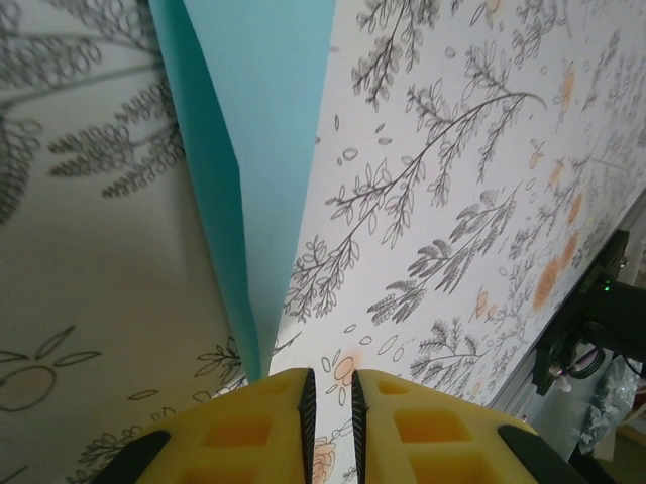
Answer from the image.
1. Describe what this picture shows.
A yellow two-fingered gripper is over a white surface printed with leafy sprigs and orange spots, with a folded turquoise sheet on it and some dark equipment off to the right.
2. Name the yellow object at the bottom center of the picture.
gripper fingers
3. Can you see whether the spot at pixel 196,347 or the spot at pixel 529,381 is farther from the camera? Answer in a sentence.
From the camera's viewpoint, the farther of the spot at pixel 196,347 and the spot at pixel 529,381 is the spot at pixel 529,381.
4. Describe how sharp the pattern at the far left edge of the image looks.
The pattern at the far left edge looks blurry and out of focus.
5. Camera-to-green light at 607,288 range? Answer in a sentence.
The distance from the camera to the green light at 607,288 is 35.1 cm.
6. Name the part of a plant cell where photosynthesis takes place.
the chloroplast
7. The point at 273,152 closer than 13 cm to the lens? (Y/N)
Y.
8. How far is the point at 273,152 to the green light at 607,288? Answer in a sentence.
In the real scene, the point at 273,152 and the green light at 607,288 are separated by 38.5 cm, point to point.
